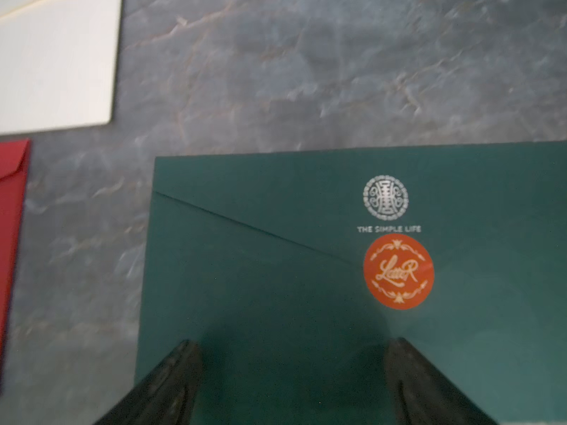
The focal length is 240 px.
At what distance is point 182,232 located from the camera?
0.107 metres

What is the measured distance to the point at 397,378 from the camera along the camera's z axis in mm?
85

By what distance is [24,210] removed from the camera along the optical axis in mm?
113

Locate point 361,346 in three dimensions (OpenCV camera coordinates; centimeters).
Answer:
(3.0, 4.9, 9.1)

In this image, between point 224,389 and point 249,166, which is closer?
point 224,389

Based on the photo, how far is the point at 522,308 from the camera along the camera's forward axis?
0.299ft

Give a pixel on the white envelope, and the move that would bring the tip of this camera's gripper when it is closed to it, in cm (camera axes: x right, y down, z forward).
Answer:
[26,73], offset (-13.4, -11.7, 3.1)

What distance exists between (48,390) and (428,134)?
193 millimetres

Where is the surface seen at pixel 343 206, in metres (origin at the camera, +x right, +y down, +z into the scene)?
(0.027, -0.002, 0.105)

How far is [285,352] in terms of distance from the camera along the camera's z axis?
93 millimetres

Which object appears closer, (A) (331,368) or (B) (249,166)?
(A) (331,368)

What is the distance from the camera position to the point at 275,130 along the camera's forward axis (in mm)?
117

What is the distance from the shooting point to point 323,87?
11.9cm

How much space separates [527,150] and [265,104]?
0.124 meters

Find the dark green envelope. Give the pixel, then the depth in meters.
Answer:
[248, 276], 0.101 meters

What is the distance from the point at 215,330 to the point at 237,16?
0.484 ft

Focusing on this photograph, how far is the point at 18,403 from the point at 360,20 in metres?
0.223

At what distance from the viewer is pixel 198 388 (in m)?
0.093

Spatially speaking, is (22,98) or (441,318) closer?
(441,318)
